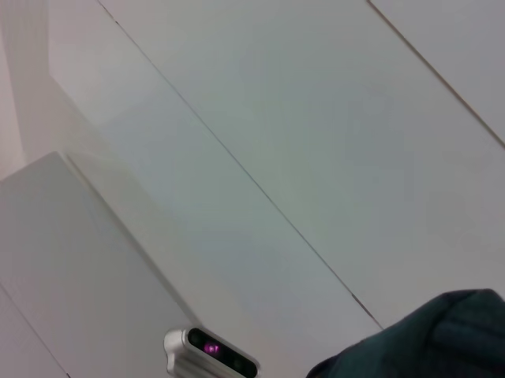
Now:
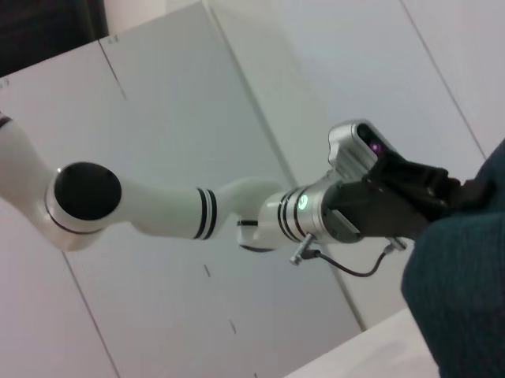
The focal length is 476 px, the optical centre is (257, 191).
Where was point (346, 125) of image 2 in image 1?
[177, 331]
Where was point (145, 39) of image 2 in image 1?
[0, 198]
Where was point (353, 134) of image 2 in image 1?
[185, 343]
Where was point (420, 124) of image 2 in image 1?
[280, 255]
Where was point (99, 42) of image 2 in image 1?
out of view
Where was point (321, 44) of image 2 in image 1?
[175, 187]
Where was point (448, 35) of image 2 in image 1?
[278, 179]
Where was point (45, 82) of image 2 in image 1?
out of view
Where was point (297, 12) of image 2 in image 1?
[146, 160]
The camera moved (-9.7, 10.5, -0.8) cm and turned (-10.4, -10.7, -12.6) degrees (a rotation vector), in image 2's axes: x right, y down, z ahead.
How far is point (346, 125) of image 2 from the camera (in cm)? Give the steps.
In image 1: (177, 331)
Lens distortion: small
Corrected for the turn = (177, 331) rotated by (10.4, 10.7, 12.6) degrees = (249, 230)
Parallax in y = 230 - 125 = 105 px
Pixels from centre = 230 - 191 = 39 px
Depth = (focal length * move down - pixels from centre * move ahead) / parallax = (476 * 10.5 - 39 * (-0.8)) / 105 = (4998 - (-31.2)) / 105 = 5029.2 / 105 = 47.9 cm
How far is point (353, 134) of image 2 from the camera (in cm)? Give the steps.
In image 1: (185, 343)
Lens distortion: small
Corrected for the turn = (185, 343) rotated by (10.4, 10.7, 12.6) degrees = (254, 242)
Parallax in y = 242 - 134 = 108 px
Pixels from centre = 242 - 191 = 51 px
Depth = (focal length * move down - pixels from centre * move ahead) / parallax = (476 * 10.5 - 51 * (-0.8)) / 108 = (4998 - (-40.8)) / 108 = 5038.8 / 108 = 46.7 cm
